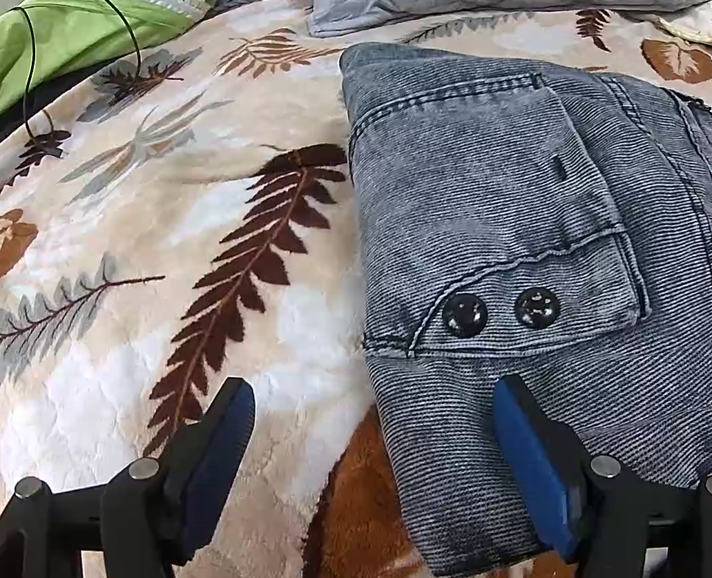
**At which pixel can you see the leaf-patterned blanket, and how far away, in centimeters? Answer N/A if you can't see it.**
(110, 241), 23.9 centimeters

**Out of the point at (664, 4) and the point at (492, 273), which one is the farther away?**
the point at (664, 4)

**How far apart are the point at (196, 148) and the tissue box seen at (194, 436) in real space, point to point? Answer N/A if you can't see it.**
N/A

